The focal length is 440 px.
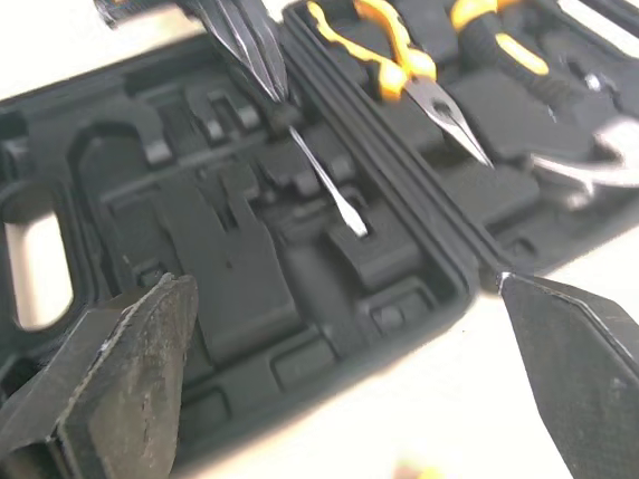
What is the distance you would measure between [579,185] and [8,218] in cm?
27.4

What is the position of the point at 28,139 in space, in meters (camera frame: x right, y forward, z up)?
(-0.162, 0.243, 0.056)

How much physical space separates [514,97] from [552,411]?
0.193 m

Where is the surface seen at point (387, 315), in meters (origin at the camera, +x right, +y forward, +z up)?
(0.028, 0.180, -0.031)

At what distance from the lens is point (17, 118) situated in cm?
25.3

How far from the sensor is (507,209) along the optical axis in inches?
7.80

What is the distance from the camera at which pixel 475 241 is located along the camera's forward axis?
0.602ft

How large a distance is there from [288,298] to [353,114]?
0.353ft

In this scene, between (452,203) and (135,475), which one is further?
(452,203)

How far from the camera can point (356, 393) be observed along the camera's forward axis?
6.83 inches

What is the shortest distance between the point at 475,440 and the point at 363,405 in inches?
1.70

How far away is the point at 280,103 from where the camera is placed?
0.243m

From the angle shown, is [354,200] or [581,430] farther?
[354,200]

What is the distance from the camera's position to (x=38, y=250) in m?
0.218

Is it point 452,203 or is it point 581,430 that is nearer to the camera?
point 581,430

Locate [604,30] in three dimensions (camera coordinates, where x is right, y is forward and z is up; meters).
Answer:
(0.166, 0.253, 0.122)

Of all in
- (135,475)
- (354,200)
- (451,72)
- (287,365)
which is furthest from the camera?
(451,72)

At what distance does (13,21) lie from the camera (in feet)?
1.119

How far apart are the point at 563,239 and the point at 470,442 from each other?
9.4 cm

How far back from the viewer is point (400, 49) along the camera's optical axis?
10.14 inches

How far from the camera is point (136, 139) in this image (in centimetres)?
24.6

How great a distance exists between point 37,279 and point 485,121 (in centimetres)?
23.5

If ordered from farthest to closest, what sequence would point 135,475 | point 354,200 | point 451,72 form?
point 451,72
point 354,200
point 135,475
